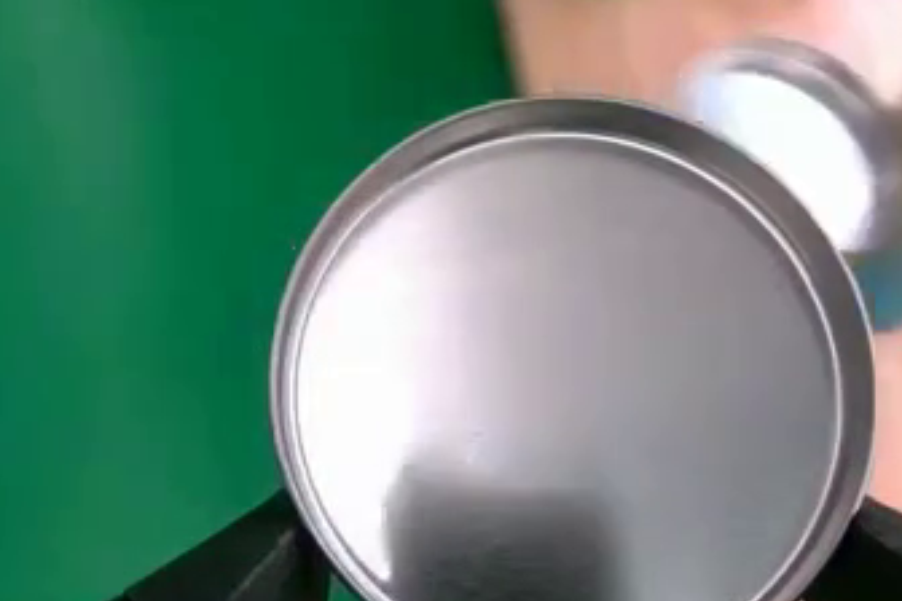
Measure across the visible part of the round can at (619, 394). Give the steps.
Actual span ≈ 6.5 cm
Opposite edges: (272, 394), (873, 394)
Apparent span = 873 − 272 = 601 px
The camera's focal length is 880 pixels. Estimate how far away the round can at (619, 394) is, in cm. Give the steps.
Distance = focal length × actual span ÷ apparent span = 880 × 6.5 ÷ 601 = 9.5 cm
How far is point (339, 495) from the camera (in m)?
0.094
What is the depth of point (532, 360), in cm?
9.9
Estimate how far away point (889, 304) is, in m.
0.325
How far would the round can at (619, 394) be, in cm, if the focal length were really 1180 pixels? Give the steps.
Distance = focal length × actual span ÷ apparent span = 1180 × 6.5 ÷ 601 = 12.8 cm
